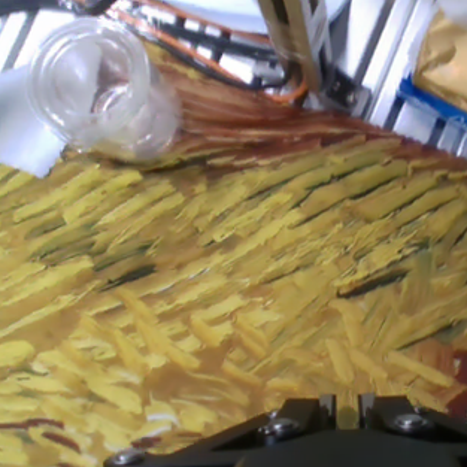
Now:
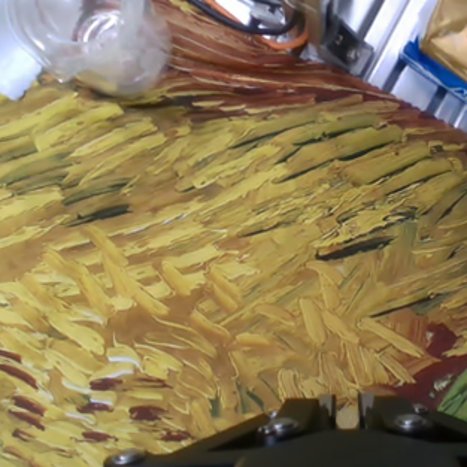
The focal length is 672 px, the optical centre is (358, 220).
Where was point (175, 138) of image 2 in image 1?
[193, 196]
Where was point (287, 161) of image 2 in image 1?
[300, 206]
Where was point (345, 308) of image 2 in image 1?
[370, 343]
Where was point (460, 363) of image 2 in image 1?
out of view
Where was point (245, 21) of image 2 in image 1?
[248, 80]
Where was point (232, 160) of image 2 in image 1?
[248, 211]
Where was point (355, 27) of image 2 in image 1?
[351, 72]
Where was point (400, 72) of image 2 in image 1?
[399, 109]
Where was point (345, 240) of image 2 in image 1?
[363, 277]
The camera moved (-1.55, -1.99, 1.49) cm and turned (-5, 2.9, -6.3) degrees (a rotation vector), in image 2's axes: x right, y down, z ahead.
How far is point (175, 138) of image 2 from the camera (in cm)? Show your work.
Match in image 1: (193, 196)
Lens distortion: small
With the camera's turn undone = (193, 196) rotated by (5, -2.9, 6.3) degrees = (162, 116)
Shift in y = 116 - 138 = -22 px
Pixels from centre = 116 - 220 = -104 px
Depth = (focal length * move down - pixels from centre * move ahead) / shift = (672 * (-1.99) - (-104) * 1.49) / (-22) = (-1337.28 - (-154.96)) / (-22) = -1182.32 / (-22) = 53.7 cm
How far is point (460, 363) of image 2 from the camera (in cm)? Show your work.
Match in image 1: out of view, so can't triangulate
Estimated depth: about 54.0 cm
